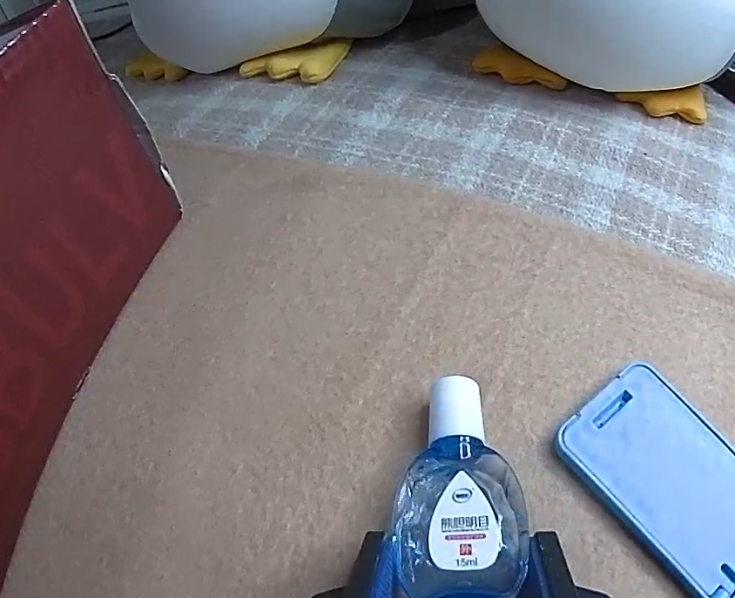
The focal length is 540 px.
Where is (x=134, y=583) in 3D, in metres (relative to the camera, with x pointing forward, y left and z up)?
(0.128, 0.070, -0.076)

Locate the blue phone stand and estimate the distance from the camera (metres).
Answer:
[684,494], 0.110 metres

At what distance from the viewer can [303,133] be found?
225mm

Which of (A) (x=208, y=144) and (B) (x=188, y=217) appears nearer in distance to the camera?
(B) (x=188, y=217)

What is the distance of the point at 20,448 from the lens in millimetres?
144

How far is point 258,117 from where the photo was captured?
0.241 metres

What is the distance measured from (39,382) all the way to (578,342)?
6.62 inches

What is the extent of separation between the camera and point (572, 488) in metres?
0.121

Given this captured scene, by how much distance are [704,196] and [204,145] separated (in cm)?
21.1

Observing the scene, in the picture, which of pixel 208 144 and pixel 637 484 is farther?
pixel 208 144

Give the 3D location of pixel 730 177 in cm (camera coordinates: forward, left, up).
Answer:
(17.6, -14.0, 5.6)

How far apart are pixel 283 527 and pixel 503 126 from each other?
0.553 ft

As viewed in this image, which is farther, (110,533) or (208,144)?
(208,144)

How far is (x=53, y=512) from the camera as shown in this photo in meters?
0.145

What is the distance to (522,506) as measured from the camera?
0.110 m

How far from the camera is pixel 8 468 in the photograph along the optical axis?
5.46 inches

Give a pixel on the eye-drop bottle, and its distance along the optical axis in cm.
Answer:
(461, 538), 10.3 cm

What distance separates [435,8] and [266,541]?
28.2 centimetres

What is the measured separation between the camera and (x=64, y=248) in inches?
6.02
